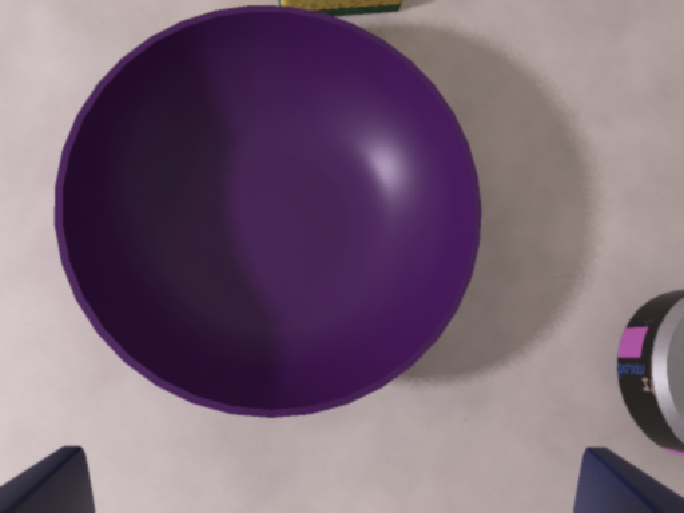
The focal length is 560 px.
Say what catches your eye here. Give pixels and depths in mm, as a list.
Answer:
- bowl (267, 211): 271 mm

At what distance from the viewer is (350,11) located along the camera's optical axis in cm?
29.4

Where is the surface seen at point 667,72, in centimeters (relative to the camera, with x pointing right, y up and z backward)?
(18.6, 10.5, -32.1)

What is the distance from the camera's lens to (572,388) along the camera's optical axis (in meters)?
0.28

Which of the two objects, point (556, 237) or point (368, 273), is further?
point (556, 237)

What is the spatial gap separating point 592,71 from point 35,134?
11.55 inches

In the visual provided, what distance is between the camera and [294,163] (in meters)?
0.28

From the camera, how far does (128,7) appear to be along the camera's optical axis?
0.927ft

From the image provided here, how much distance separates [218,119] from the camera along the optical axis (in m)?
0.27

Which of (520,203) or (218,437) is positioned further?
(520,203)

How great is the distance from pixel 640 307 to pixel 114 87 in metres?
0.27

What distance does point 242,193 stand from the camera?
0.27 m

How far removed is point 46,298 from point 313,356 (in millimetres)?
124

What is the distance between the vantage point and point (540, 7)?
317 millimetres

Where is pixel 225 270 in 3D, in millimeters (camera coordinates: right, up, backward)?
(-55, -7, -264)

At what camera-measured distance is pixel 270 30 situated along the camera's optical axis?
24.8 cm

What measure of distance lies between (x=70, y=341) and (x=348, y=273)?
13.0 centimetres

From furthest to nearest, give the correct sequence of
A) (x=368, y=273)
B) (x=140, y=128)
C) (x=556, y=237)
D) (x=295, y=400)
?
(x=556, y=237) → (x=368, y=273) → (x=140, y=128) → (x=295, y=400)
